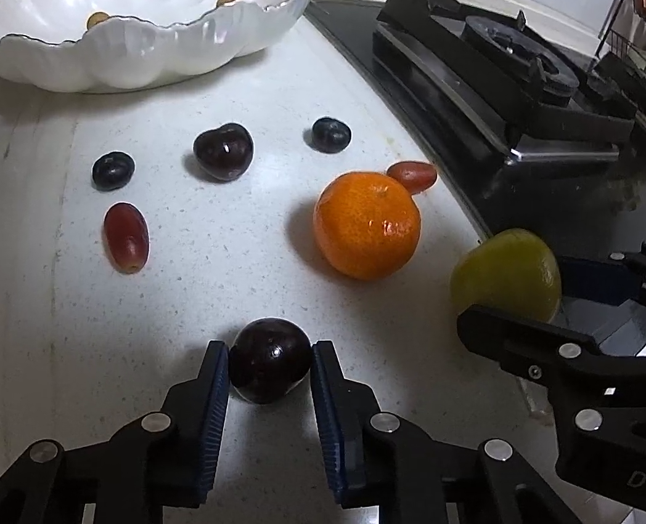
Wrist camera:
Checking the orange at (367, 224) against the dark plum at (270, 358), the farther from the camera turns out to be the orange.
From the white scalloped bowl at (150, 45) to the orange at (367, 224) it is 14.1 cm.
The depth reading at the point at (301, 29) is 30.3 cm.
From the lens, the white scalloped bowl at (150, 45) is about 15.6 cm away.
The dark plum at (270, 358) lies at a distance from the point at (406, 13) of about 30.6 cm.
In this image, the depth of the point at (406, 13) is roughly 27.2 cm.
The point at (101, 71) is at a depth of 16.1 cm.
